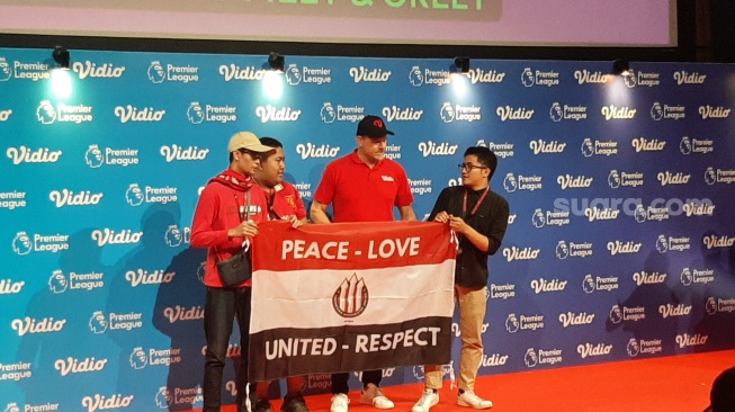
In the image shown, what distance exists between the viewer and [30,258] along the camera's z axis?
5.41 meters

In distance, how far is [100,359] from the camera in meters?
5.57

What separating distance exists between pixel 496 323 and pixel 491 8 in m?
2.32

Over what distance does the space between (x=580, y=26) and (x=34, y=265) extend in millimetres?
4276

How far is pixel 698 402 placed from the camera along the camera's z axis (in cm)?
567

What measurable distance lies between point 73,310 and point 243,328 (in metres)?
1.16

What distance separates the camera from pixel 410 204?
572 centimetres

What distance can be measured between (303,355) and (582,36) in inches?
133

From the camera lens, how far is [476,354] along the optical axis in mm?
5535

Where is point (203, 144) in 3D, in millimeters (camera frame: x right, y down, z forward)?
(-1069, -399, 5789)

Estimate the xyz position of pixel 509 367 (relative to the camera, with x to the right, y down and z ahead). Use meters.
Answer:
(1.04, 1.18, 6.52)

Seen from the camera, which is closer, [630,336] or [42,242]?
[42,242]

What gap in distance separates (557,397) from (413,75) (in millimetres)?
2400

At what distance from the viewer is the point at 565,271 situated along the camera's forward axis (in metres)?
6.67

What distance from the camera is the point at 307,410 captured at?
17.7 feet

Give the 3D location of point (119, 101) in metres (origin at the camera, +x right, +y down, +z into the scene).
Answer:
(-1.56, -0.66, 5.60)

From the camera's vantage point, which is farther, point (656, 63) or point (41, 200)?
point (656, 63)

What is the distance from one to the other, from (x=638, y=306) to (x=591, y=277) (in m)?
0.47

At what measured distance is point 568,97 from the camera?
6.67 meters

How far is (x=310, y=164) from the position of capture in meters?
6.05

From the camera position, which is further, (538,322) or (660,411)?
(538,322)
